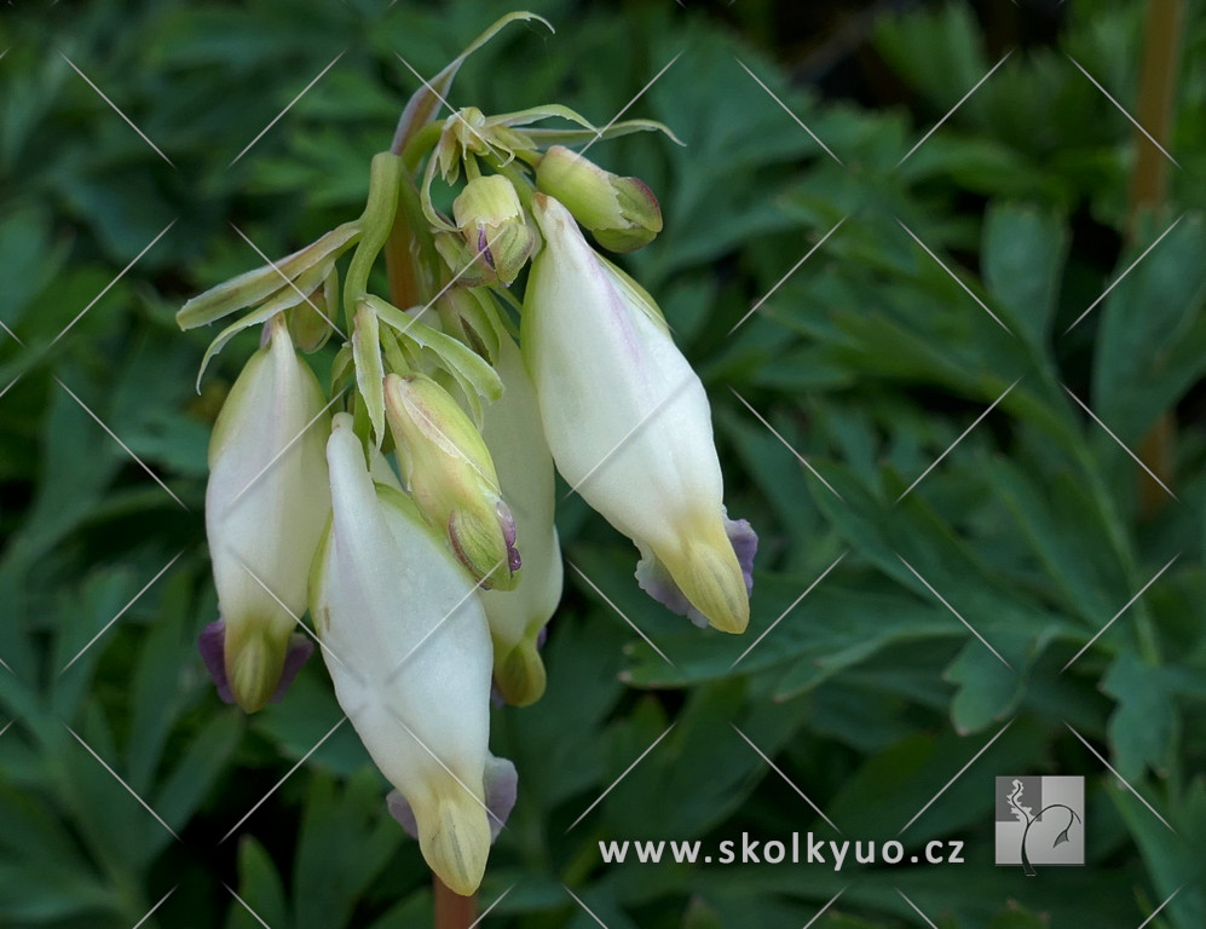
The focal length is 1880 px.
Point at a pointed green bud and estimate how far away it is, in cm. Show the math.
Pixel: (453, 478)
Endpoints: (394, 374), (508, 589)
Apparent size = √((508 - 394)² + (589 - 374)²) = 243 px
Physical size ≈ 1.1 cm
Depth = focal length · physical size / apparent size = 1880 · 1.1 / 243 = 8.5 cm
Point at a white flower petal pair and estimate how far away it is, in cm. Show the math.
Pixel: (409, 661)
Endpoints: (340, 414), (474, 889)
Apparent size = √((474 - 340)² + (889 - 414)²) = 494 px
Physical size ≈ 2.3 cm
Depth = focal length · physical size / apparent size = 1880 · 2.3 / 494 = 8.8 cm
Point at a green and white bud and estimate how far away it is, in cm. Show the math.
Pixel: (264, 512)
Endpoints: (249, 711), (278, 316)
Apparent size = √((278 - 249)² + (711 - 316)²) = 396 px
Physical size ≈ 1.9 cm
Depth = focal length · physical size / apparent size = 1880 · 1.9 / 396 = 9.0 cm
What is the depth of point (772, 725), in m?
0.132
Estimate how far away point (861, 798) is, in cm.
13.2
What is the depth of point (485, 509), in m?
0.084
